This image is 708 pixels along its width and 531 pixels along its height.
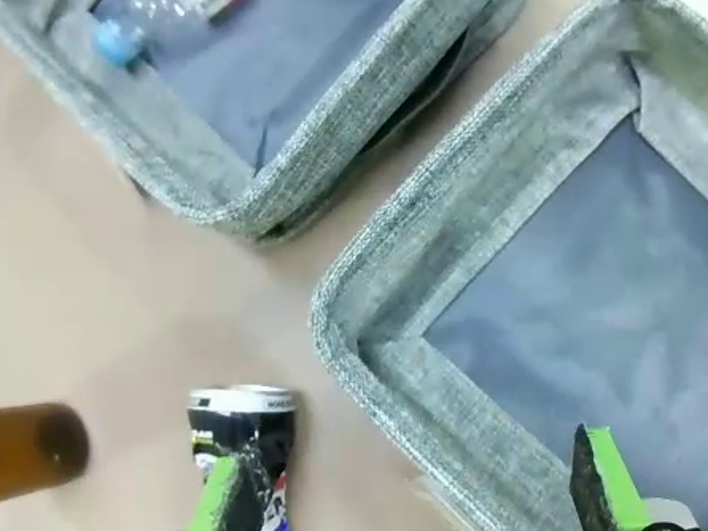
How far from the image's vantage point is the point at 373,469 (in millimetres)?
292

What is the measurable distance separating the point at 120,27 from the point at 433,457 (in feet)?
1.035

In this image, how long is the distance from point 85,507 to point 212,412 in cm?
15.9

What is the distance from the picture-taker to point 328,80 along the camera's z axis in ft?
1.052

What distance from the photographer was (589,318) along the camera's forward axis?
272 millimetres

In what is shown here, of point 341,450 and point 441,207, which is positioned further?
point 341,450

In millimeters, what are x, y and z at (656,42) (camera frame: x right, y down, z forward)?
(144, -112, 240)

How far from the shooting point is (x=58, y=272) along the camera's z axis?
35.6 cm

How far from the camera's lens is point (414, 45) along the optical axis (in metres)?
0.238

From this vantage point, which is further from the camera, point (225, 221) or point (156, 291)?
point (156, 291)

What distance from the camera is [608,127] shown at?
277 millimetres

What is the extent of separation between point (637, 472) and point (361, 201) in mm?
206

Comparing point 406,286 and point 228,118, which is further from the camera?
point 228,118

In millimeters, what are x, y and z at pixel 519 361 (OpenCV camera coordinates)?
(83, 48, 277)

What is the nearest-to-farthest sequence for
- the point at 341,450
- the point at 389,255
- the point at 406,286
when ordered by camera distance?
the point at 389,255 → the point at 406,286 → the point at 341,450

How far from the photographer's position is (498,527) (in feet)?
0.664

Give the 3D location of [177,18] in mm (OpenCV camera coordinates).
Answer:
(-115, -160, 338)

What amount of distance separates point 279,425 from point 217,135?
17.1 cm

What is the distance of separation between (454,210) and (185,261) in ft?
0.549

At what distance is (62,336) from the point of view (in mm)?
349

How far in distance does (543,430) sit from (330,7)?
27.0 cm

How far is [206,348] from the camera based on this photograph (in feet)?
1.059

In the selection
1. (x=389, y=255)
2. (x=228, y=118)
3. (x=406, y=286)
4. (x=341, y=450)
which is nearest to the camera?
(x=389, y=255)
